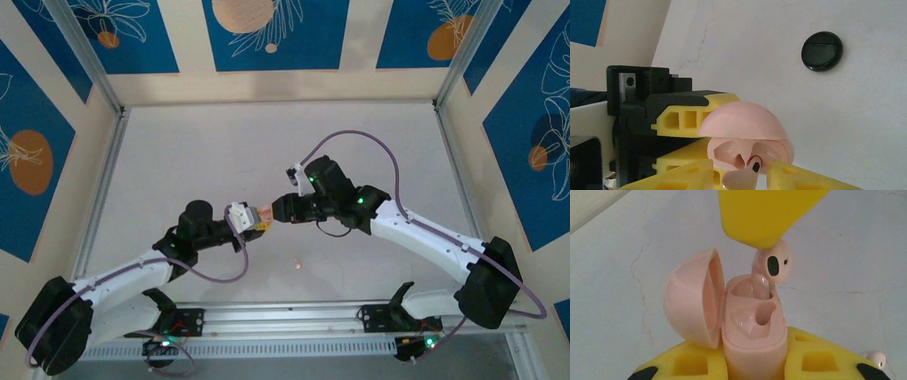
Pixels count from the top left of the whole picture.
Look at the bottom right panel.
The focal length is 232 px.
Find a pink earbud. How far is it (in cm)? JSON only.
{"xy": [772, 263], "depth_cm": 7.4}
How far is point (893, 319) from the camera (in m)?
0.248
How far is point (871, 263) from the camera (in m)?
0.307
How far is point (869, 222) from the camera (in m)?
0.367
